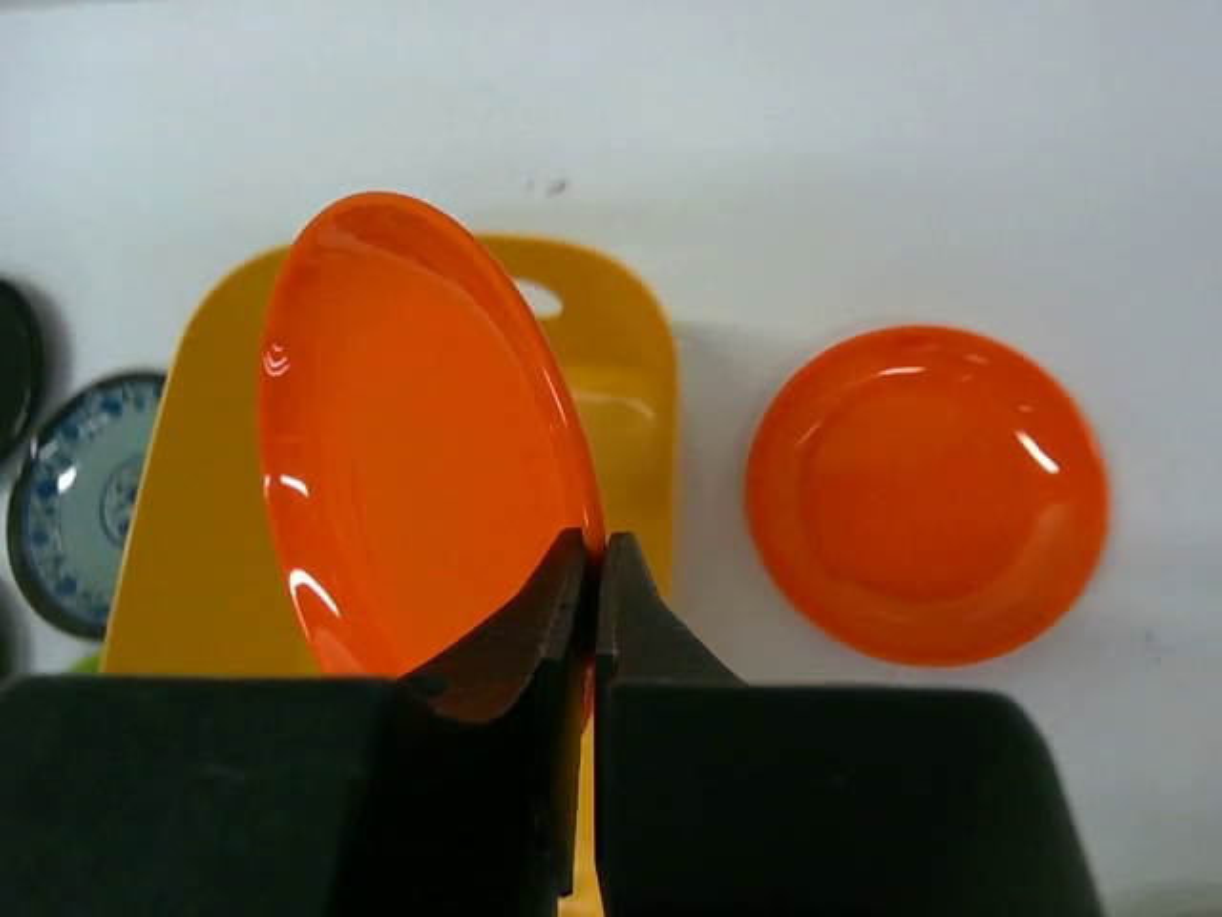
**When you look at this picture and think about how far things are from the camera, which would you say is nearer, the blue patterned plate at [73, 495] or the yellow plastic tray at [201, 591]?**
the yellow plastic tray

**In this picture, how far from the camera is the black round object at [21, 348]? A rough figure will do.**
about 18 inches

